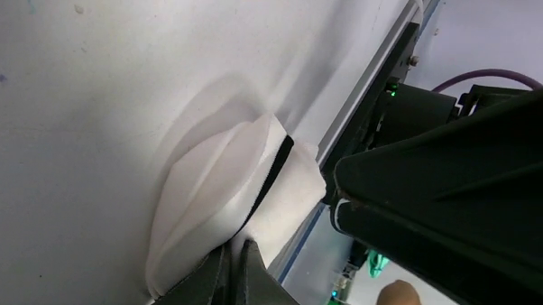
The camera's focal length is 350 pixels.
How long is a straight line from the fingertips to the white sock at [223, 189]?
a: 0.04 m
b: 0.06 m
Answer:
a: 0.04 m
